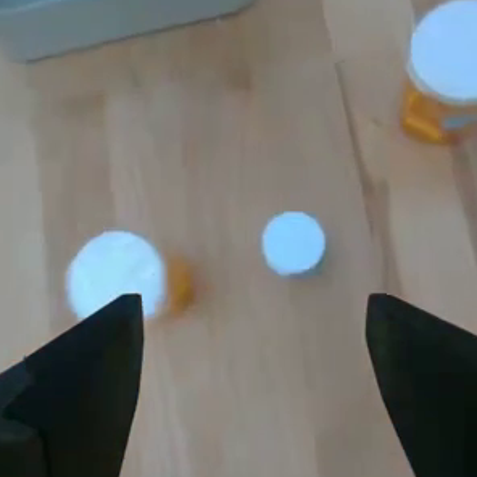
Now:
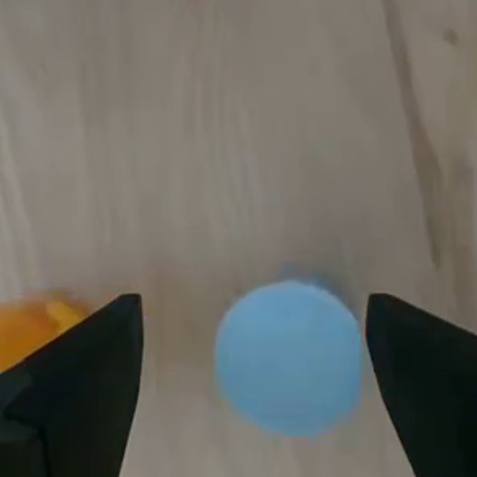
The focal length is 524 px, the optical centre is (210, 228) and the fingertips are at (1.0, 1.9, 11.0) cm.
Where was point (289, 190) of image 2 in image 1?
[294, 202]
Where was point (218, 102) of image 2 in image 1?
[256, 155]
